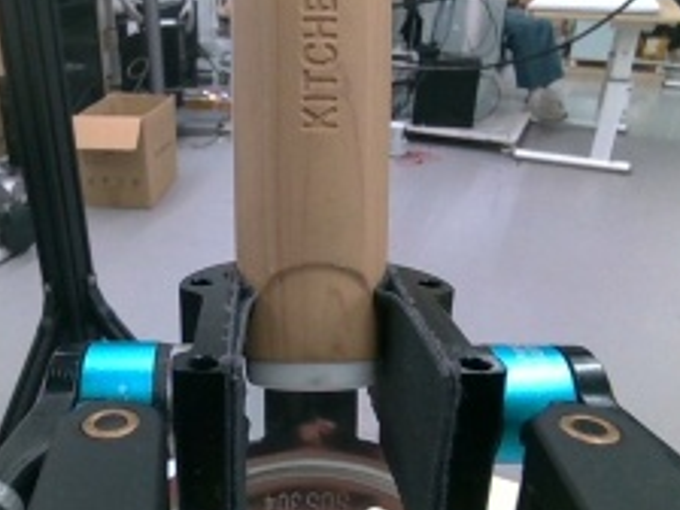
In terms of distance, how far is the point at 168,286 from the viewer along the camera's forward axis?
78.03 inches

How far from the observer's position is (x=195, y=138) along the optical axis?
3396 mm

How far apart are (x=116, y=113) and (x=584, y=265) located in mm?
1771

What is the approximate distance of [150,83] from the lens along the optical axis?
3.44 metres

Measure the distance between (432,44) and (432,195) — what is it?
114.5cm

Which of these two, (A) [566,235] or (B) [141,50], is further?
(B) [141,50]

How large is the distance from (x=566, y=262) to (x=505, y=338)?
0.57 meters

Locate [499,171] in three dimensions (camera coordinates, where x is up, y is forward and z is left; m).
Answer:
(0.376, 3.161, -0.710)

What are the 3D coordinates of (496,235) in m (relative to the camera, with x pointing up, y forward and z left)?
(0.068, 2.505, -0.555)

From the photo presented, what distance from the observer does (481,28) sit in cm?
358.2

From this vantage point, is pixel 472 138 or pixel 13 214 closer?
pixel 13 214

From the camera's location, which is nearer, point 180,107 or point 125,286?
point 125,286

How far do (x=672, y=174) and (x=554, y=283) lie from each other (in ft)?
4.56

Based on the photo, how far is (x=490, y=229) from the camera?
2559 millimetres

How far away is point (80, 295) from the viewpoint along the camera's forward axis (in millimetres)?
1265

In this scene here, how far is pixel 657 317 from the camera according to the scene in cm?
202.5

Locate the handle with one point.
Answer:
(311, 141)

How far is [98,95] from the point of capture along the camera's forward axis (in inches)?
133.33
